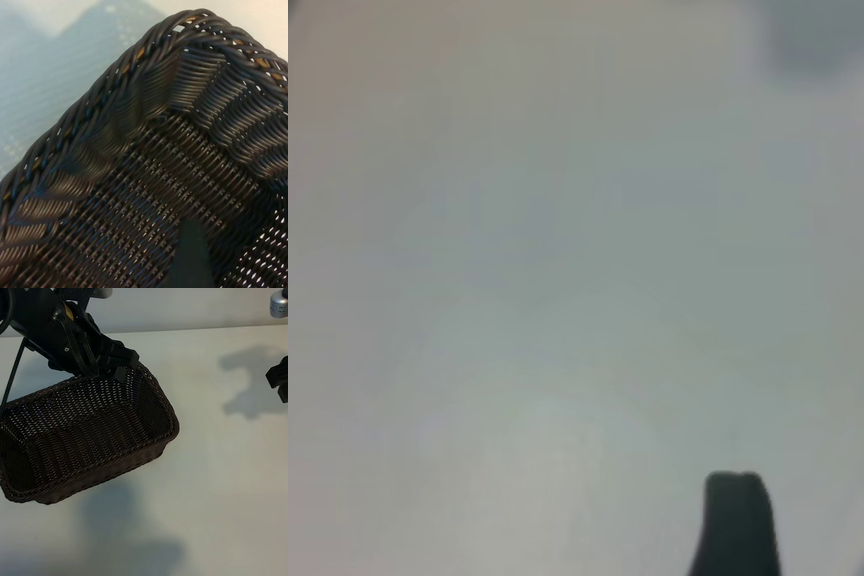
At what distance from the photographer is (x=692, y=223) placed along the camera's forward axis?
25.6 cm

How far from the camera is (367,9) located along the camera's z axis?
0.862 feet

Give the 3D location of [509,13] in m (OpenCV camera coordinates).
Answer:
(-0.022, -0.091, 0.257)

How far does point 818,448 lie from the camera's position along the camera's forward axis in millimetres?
258

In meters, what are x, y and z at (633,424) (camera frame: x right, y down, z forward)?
(0.020, 0.047, 0.261)

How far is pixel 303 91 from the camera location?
267 mm

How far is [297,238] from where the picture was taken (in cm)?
27.0

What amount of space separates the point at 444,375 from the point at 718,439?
0.097 metres

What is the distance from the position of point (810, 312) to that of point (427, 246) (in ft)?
0.433

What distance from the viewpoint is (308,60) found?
0.874ft

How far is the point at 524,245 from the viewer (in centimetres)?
26.2

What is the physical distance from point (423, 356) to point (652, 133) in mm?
109

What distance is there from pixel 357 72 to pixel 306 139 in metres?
0.029

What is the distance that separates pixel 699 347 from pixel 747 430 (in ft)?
0.109

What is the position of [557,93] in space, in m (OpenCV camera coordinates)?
(-0.006, -0.065, 0.257)

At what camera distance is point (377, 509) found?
0.891 feet

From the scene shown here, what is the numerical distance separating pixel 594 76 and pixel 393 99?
6.8 cm

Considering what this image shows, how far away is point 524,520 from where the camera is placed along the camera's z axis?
10.50 inches
